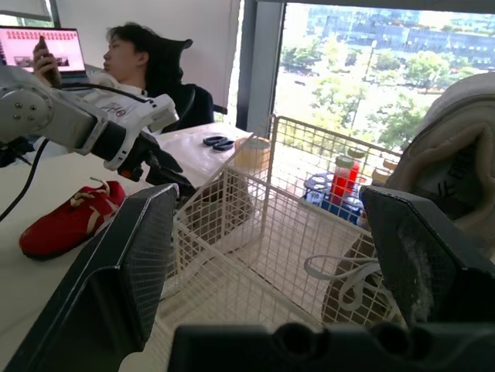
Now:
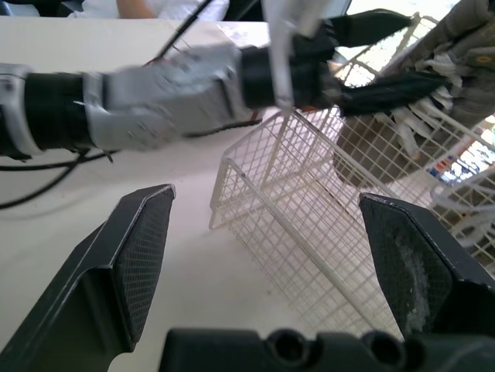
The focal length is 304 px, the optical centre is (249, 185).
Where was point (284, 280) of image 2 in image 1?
out of view
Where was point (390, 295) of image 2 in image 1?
on the gripper
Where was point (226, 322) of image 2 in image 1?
out of view
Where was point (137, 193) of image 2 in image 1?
on the gripper
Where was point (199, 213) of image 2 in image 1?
hidden
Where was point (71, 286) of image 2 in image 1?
on the gripper
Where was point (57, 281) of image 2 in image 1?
on the gripper
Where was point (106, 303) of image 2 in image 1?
on the gripper
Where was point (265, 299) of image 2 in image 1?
out of view
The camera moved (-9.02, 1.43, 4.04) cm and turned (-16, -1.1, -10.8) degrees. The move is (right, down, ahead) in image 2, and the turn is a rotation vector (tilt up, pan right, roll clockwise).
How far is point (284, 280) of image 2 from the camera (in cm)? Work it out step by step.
Same point in image 1: out of view, so can't triangulate
Depth ≈ 29.3 cm
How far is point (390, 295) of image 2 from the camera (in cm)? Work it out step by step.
Same point in image 1: it moves with the camera, so can't triangulate
Depth ≈ 7.9 cm
